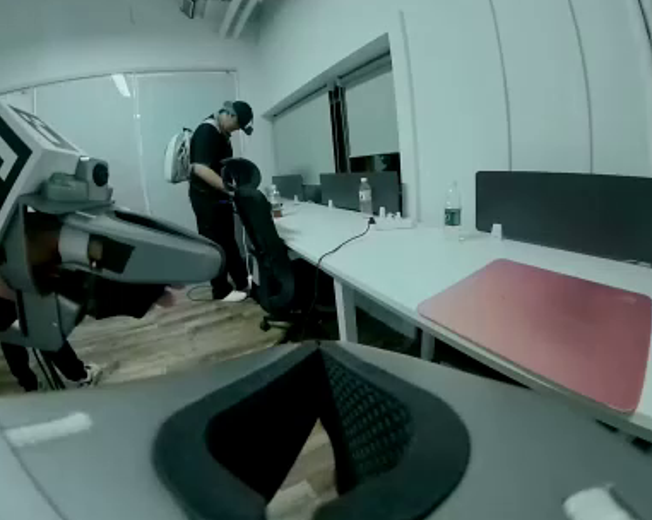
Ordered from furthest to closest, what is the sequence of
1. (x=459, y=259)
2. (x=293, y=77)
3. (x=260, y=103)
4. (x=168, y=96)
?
(x=260, y=103) > (x=168, y=96) > (x=293, y=77) > (x=459, y=259)

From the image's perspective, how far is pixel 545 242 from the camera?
0.728 m

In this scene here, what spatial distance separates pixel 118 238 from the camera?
0.126 meters

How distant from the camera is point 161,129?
2273mm

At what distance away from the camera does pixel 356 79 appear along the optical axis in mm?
1590

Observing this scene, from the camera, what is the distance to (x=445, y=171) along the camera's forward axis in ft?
3.592

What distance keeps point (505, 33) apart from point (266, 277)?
5.018 feet

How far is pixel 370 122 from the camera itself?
64.23 inches

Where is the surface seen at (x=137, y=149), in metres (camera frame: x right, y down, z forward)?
(-2.018, -1.109, 2.209)

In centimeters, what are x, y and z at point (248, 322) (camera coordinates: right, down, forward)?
(-57.8, 48.2, 192.2)

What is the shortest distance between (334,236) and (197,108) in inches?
98.02

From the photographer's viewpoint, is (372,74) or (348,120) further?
(348,120)

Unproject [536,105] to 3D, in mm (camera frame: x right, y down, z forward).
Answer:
(766, -521, 669)

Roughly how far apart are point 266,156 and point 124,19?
237.1 cm

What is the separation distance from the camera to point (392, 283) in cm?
69.5

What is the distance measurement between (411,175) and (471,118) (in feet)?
1.358

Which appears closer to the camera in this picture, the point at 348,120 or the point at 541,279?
the point at 541,279

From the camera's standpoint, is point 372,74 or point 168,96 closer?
point 372,74

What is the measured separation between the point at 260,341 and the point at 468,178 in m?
1.540

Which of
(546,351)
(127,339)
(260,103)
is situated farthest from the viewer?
(260,103)

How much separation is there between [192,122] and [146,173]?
2.527ft

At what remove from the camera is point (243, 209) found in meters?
1.096

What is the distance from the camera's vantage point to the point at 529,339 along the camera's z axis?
402 mm
